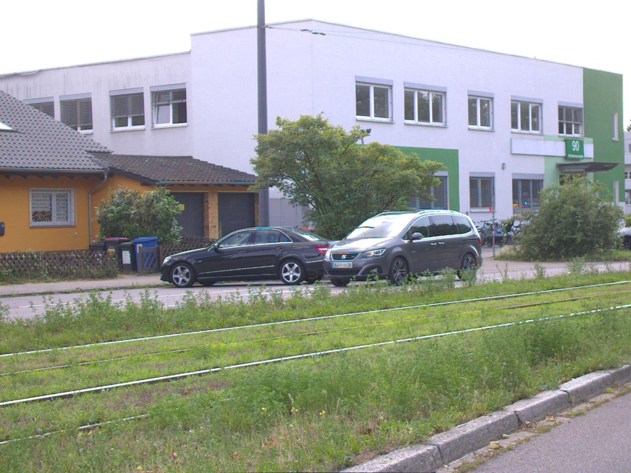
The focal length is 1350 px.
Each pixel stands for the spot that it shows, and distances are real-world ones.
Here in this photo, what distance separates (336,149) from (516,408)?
28.8m

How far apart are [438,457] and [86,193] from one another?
133 feet

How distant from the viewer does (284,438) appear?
841cm

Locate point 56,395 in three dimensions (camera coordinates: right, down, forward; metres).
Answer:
(-2.21, 1.35, 11.55)

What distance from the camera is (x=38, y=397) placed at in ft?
37.4

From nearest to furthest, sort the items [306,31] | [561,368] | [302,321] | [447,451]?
[447,451], [561,368], [302,321], [306,31]

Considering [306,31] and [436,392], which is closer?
[436,392]

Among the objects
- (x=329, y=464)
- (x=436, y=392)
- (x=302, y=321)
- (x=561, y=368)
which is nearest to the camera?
(x=329, y=464)

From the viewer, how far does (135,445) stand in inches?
334

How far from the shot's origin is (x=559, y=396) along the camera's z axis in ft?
32.4

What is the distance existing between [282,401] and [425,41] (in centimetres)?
5081

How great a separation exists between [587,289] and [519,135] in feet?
133

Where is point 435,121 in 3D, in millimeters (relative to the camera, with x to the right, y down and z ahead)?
(5289, -5045, 59734)

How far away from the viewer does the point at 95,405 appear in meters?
10.8

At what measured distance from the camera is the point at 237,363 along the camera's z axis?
1355 cm

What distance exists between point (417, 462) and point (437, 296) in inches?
602

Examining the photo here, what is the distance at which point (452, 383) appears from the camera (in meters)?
9.52

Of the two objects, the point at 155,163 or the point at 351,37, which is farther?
the point at 351,37

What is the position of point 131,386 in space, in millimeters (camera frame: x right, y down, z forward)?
(-1616, 1305, 11867)

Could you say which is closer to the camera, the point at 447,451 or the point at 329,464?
the point at 329,464

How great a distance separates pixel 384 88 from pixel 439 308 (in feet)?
119

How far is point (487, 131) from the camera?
6313cm

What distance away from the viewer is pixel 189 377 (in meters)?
12.5
